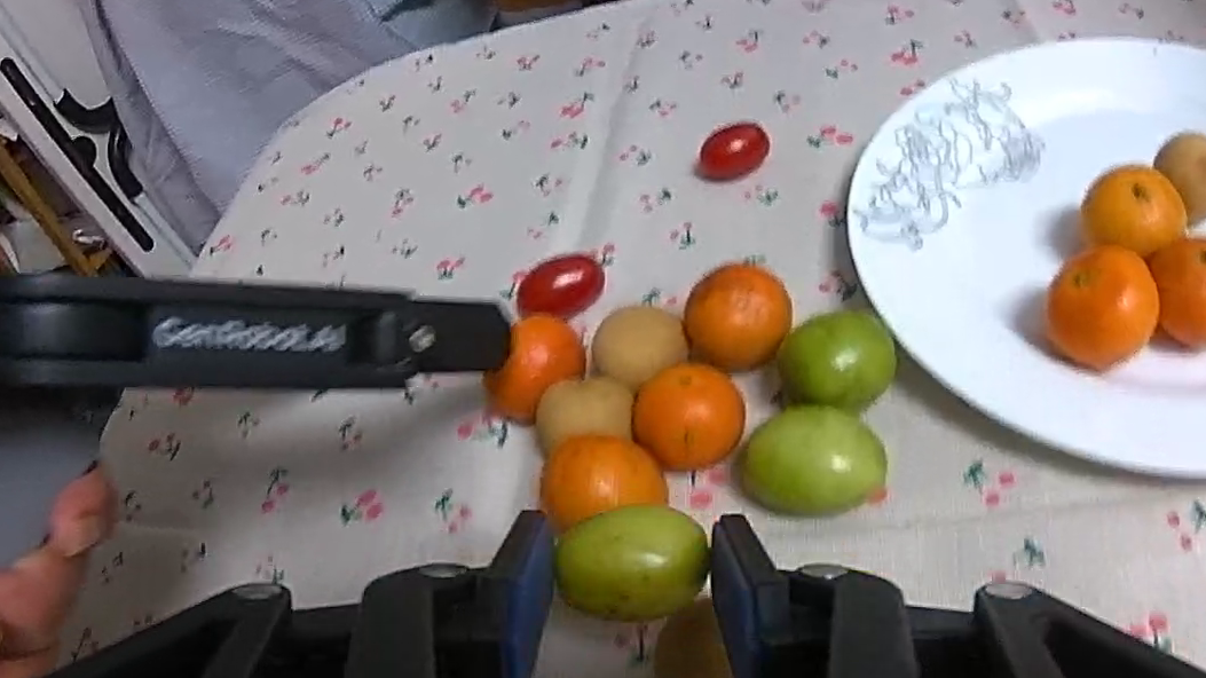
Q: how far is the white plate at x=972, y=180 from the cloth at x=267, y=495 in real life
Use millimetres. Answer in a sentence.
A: Measured point to point, the cloth at x=267, y=495 and the white plate at x=972, y=180 are 271 millimetres apart.
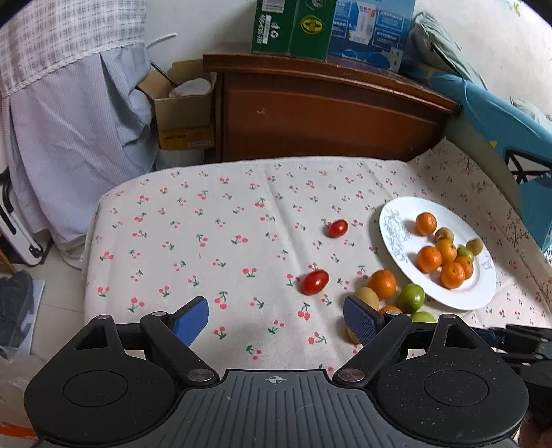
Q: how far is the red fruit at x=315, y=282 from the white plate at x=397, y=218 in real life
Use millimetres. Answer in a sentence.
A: Measured point to point, the white plate at x=397, y=218 and the red fruit at x=315, y=282 are 177 millimetres apart.
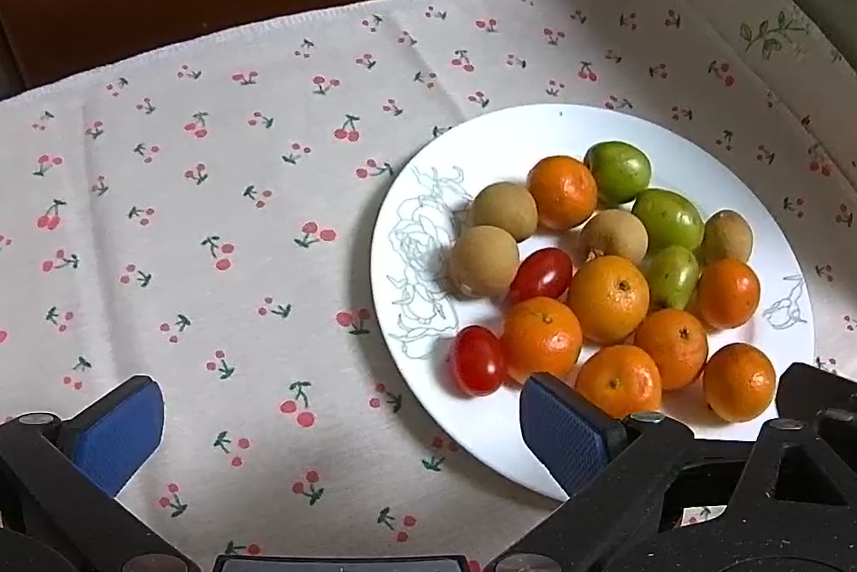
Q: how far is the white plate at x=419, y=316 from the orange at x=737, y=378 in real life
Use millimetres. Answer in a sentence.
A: Measured point to point, the orange at x=737, y=378 and the white plate at x=419, y=316 are 127 millimetres apart.
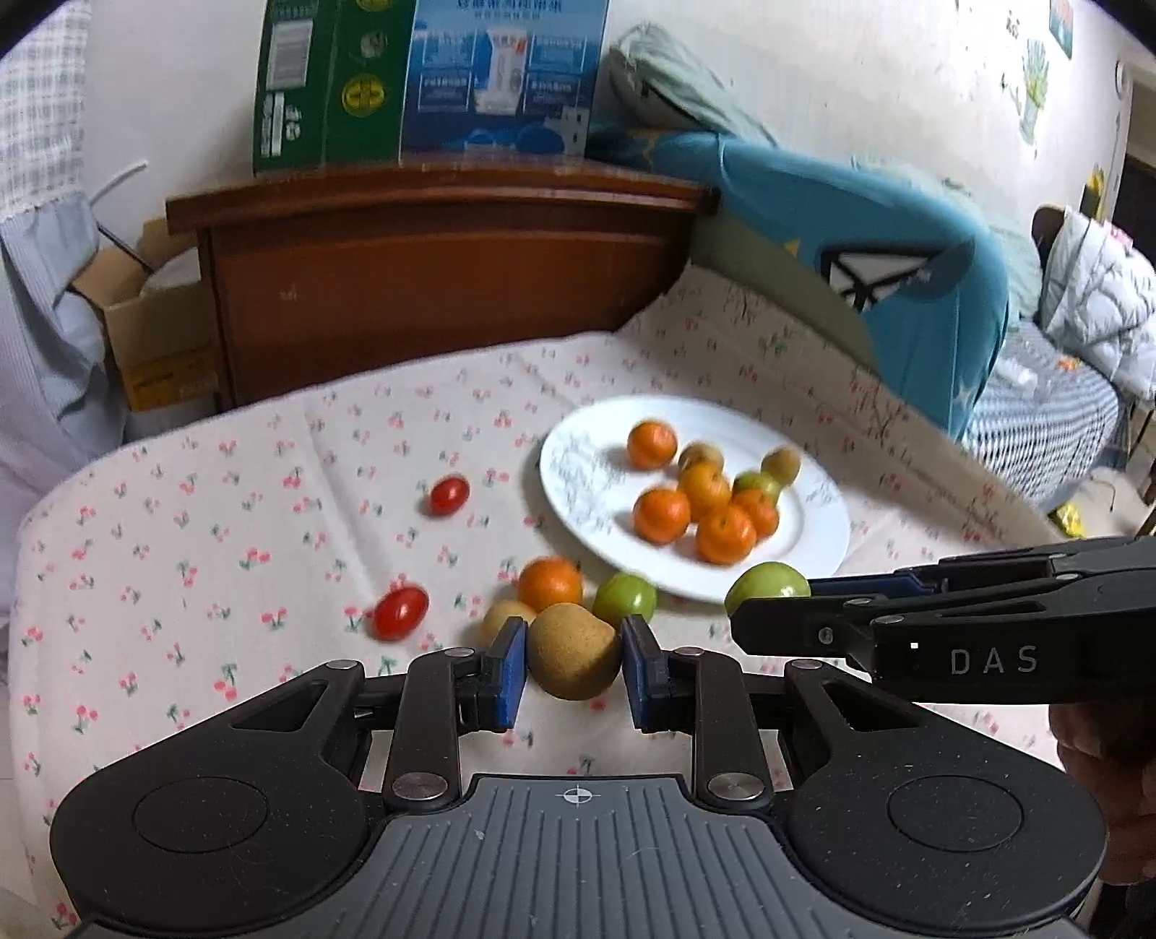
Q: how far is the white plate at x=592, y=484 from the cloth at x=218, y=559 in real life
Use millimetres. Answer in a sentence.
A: Measured point to point, the cloth at x=218, y=559 and the white plate at x=592, y=484 are 226 millimetres apart.
